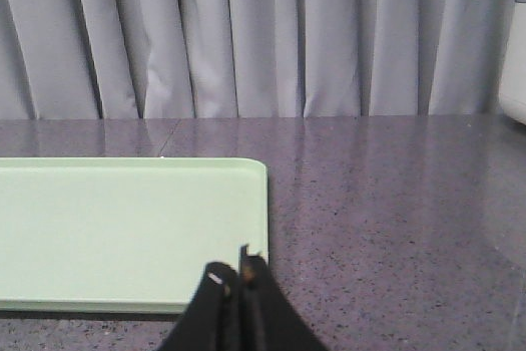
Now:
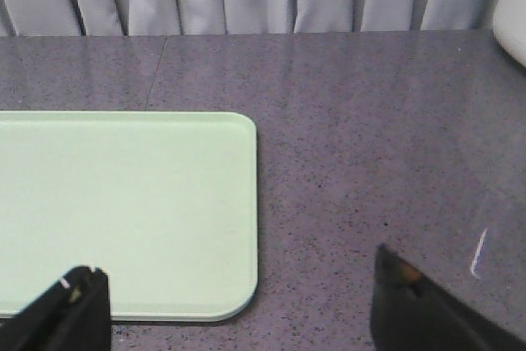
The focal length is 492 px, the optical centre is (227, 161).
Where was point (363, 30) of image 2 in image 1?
[371, 114]
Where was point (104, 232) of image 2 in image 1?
[99, 245]
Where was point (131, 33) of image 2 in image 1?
[146, 116]
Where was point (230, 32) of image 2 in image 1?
[242, 116]
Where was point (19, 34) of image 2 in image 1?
[39, 117]
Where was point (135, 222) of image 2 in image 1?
[134, 238]
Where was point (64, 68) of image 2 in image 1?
[78, 137]
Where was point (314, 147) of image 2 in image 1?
[328, 187]
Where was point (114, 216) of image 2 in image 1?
[112, 233]
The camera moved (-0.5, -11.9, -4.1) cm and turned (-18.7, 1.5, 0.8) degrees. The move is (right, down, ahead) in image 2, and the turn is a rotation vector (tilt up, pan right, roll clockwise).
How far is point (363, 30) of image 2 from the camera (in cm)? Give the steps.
Match in image 1: (371, 114)
Lens distortion: small
With the camera's turn undone = (371, 114) rotated by (18.7, -1.5, -0.8) degrees = (368, -61)
Disparity in y = -61 − 30 = -91 px
Pixels from centre = -61 − 161 = -222 px
Depth = (focal length × move down − pixels from centre × move ahead) / disparity = (492 × (-11.9) − (-222) × (-4.1)) / (-91) = (-5854.8 − 910.2) / (-91) = -6765 / (-91) = 74.3 cm
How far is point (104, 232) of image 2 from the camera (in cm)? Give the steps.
Match in image 1: (99, 245)
Lens distortion: small
With the camera's turn undone = (99, 245) rotated by (18.7, -1.5, -0.8) degrees = (85, 85)
Disparity in y = 85 − 232 = -147 px
Pixels from centre = 85 − 161 = -76 px
Depth = (focal length × move down − pixels from centre × move ahead) / disparity = (492 × (-11.9) − (-76) × (-4.1)) / (-147) = (-5854.8 − 311.6) / (-147) = -6166.4 / (-147) = 41.9 cm
